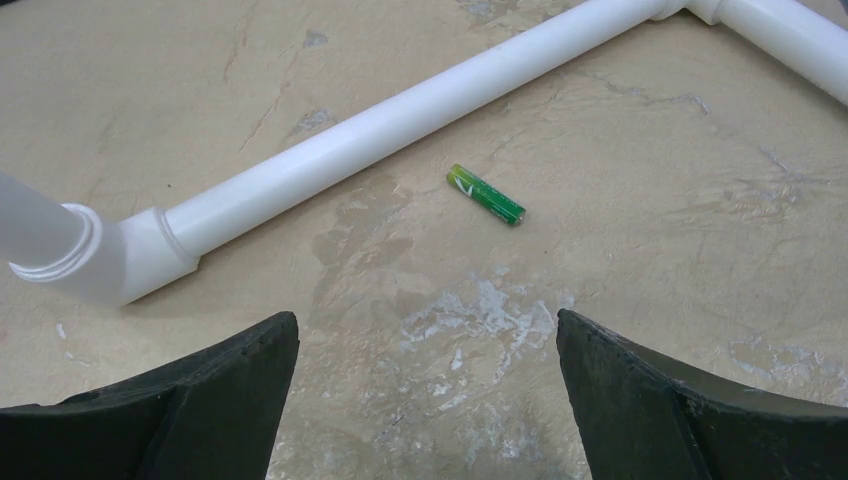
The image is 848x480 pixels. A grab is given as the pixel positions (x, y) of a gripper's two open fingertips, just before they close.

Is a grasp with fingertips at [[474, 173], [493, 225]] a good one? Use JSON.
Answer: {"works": false, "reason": "slips"}

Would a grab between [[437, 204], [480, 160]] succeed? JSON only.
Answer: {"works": true}

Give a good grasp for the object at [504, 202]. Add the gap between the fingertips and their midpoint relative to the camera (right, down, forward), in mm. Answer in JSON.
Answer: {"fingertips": [[464, 220], [502, 177]], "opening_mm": 32, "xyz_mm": [26, -24, 218]}

